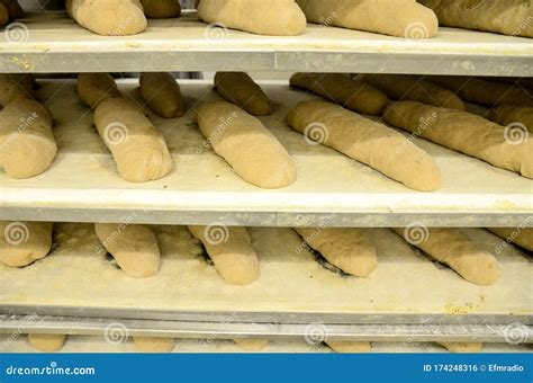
Question: How far is the raw dough loaf at pixel (367,143) from where the picture was taken in inches? Answer in a sentence.
Answer: The distance between the lens and the raw dough loaf at pixel (367,143) is 42 inches.

